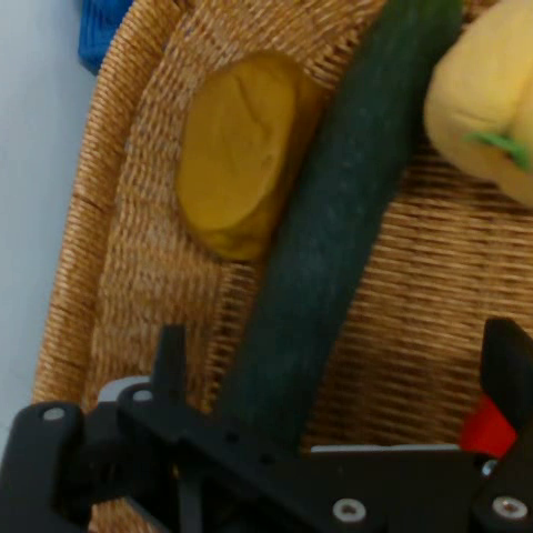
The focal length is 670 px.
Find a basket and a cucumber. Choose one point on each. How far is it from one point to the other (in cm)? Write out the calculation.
Basket: pixel (462, 255), depth ≈ 28.7 cm
Cucumber: pixel (359, 156), depth ≈ 26.3 cm
Difference in the image plane ≈ 6.2 cm
Depth difference = 28.7 - 26.3 = 2.4 cm
Distance = √(difference in the image plane² + depth difference²) = √(6.2² + 2.4²) = 6.6 cm
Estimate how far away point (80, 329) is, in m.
0.281
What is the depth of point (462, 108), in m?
0.232
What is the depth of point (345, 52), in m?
0.322
